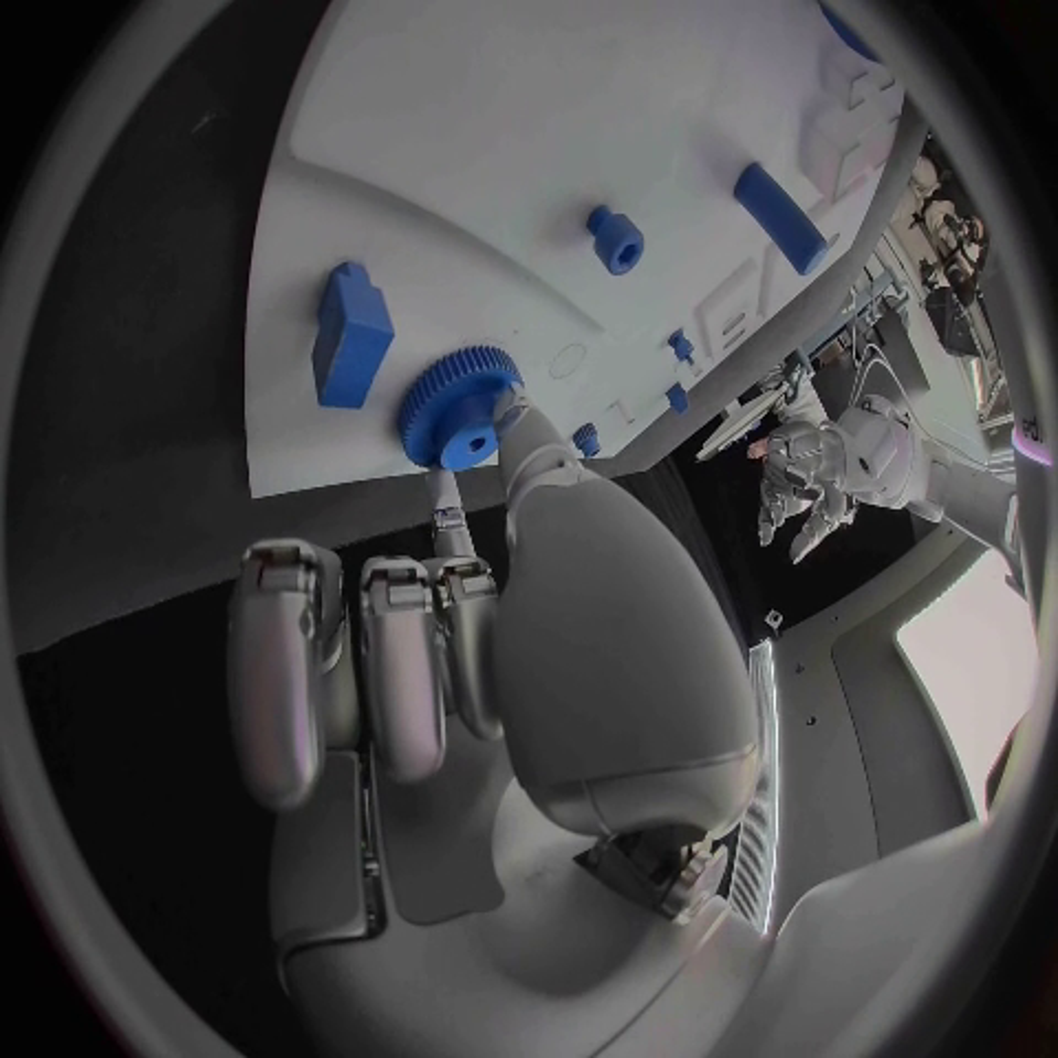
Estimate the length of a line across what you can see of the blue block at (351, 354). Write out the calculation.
True size ≈ 3.1 cm
Endpoints: (344, 409), (363, 265)
Size in the image = √((363 − 344)² + (409 − 265)²) = 145 px
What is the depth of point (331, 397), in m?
0.060
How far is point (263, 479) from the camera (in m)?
0.097
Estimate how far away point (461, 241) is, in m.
0.068
